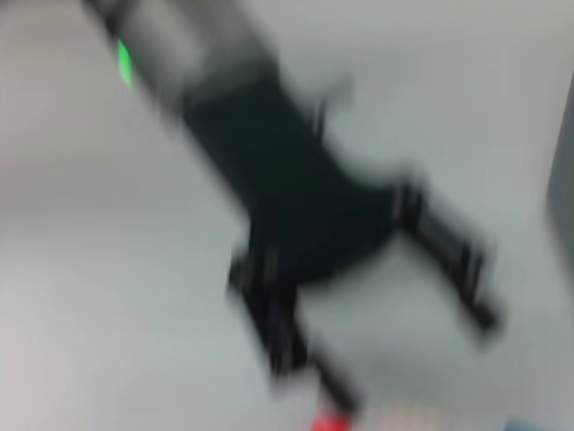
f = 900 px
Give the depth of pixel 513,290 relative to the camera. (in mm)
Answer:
470mm
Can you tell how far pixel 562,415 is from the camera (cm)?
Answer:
41.7cm
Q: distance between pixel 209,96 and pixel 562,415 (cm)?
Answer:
22.6cm
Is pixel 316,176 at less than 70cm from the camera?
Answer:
yep
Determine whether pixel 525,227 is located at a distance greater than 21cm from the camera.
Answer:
yep
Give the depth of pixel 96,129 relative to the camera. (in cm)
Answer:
57.3cm
